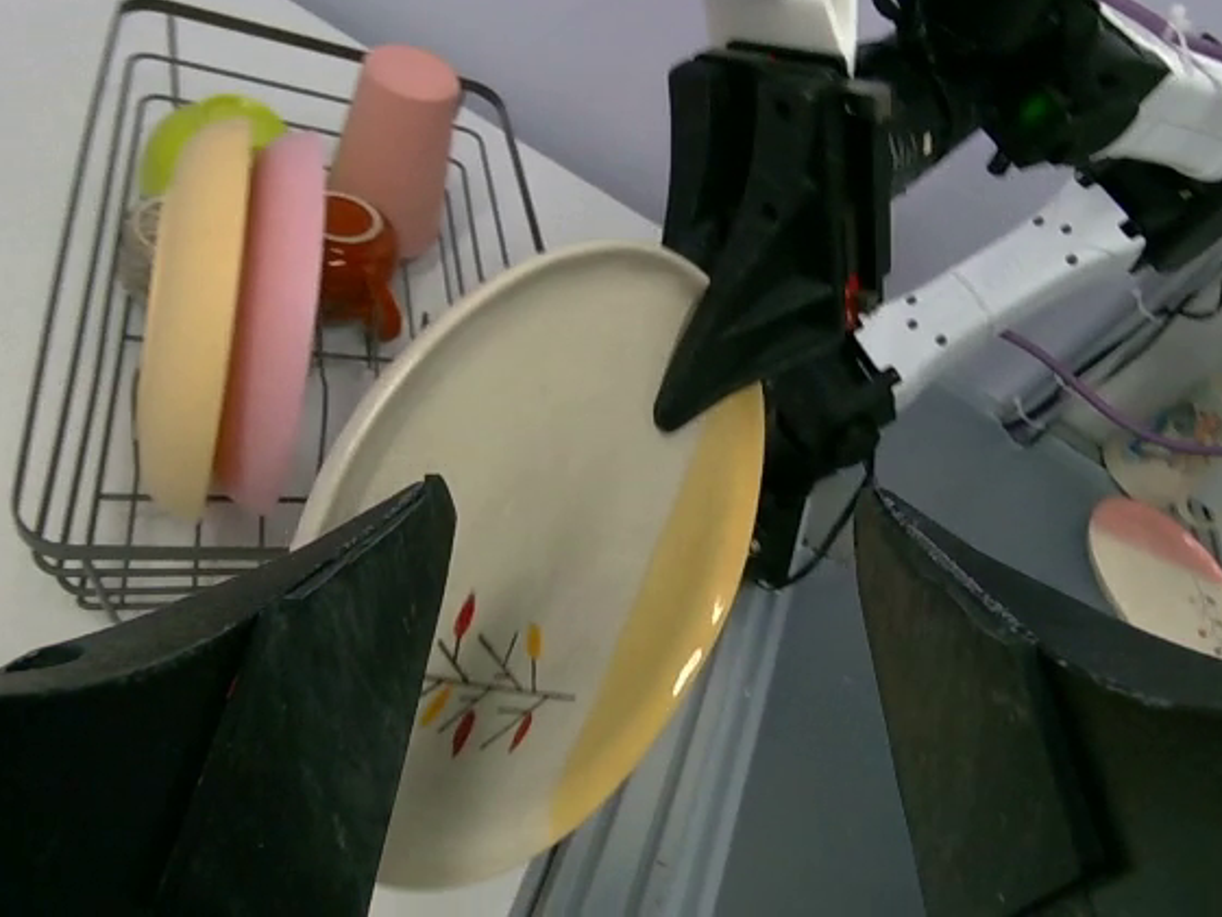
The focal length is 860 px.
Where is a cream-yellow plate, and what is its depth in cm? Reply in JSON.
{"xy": [192, 301], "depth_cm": 33.6}
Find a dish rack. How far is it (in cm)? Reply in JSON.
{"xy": [192, 66], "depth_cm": 67.8}
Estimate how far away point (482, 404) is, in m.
0.236
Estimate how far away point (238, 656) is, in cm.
8.0
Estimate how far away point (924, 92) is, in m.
0.323
